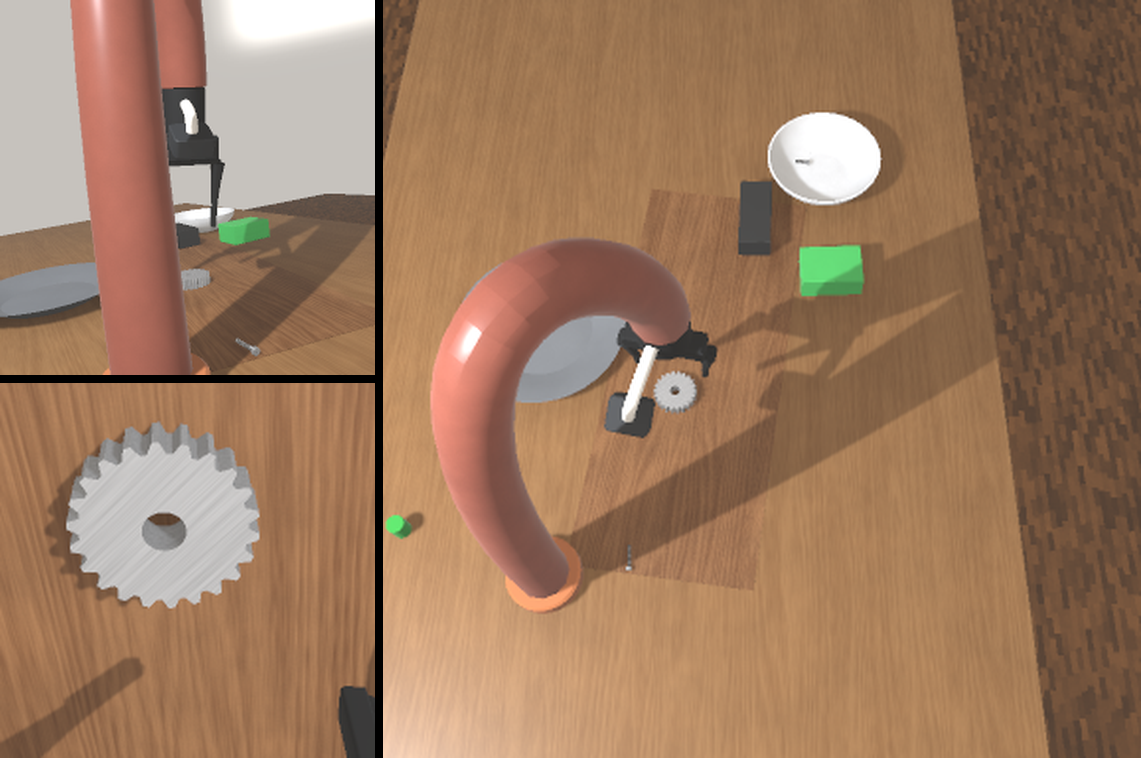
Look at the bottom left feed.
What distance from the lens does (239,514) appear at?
202 millimetres

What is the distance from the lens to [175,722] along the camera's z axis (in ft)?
0.885

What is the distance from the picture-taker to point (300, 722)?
27.2cm

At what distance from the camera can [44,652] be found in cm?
24.8
